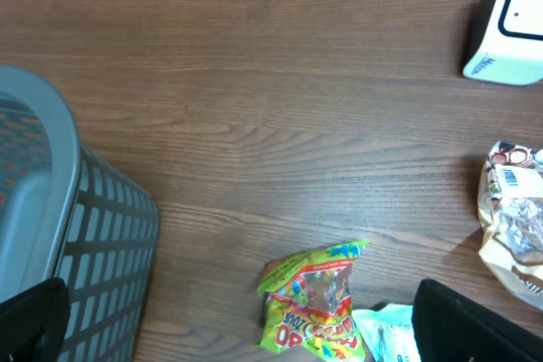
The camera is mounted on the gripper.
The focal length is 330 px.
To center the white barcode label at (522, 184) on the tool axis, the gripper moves 32 centimetres right and 9 centimetres down.
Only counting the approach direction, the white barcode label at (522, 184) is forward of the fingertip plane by 25 centimetres.
